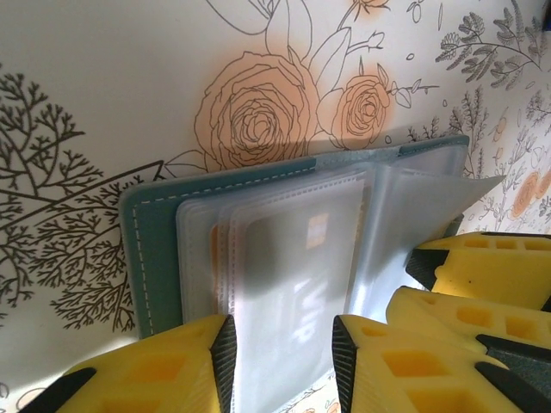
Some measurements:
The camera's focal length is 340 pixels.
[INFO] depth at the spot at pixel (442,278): 158 millimetres
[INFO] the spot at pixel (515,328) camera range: 103 millimetres
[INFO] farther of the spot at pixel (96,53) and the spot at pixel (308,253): the spot at pixel (308,253)
